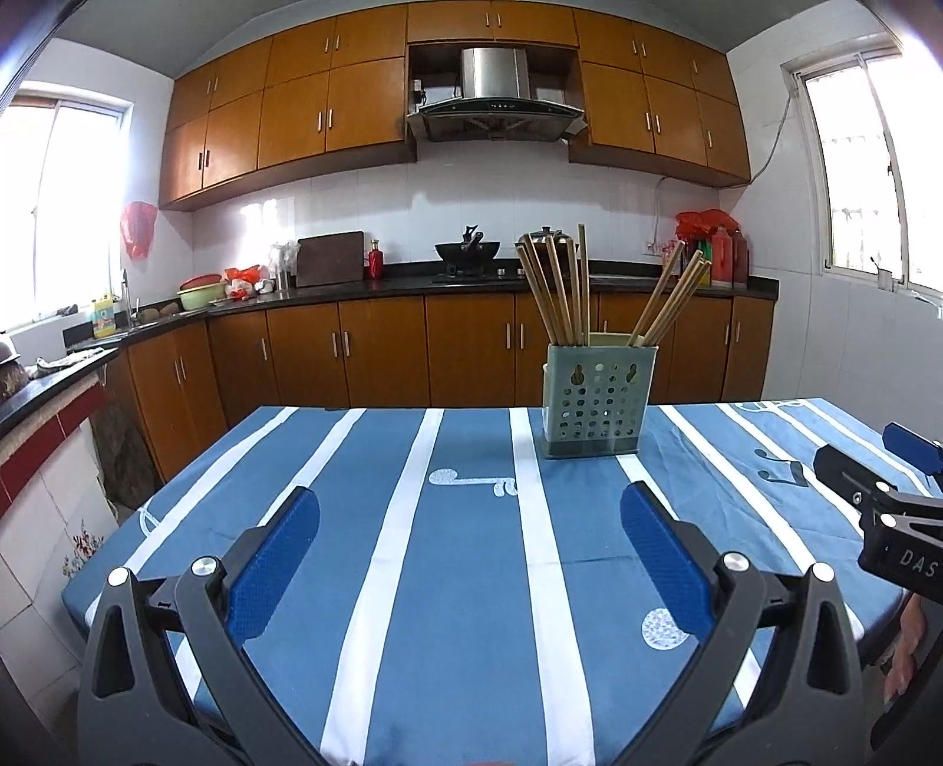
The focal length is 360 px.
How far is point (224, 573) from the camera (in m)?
0.061
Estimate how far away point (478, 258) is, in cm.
161.8
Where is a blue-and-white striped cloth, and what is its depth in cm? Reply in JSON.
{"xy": [470, 607], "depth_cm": 22.9}
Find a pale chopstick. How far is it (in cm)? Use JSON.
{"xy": [577, 330], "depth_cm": 36.9}
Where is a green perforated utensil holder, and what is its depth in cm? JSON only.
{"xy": [597, 386], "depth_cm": 39.7}
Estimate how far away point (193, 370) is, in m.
1.343
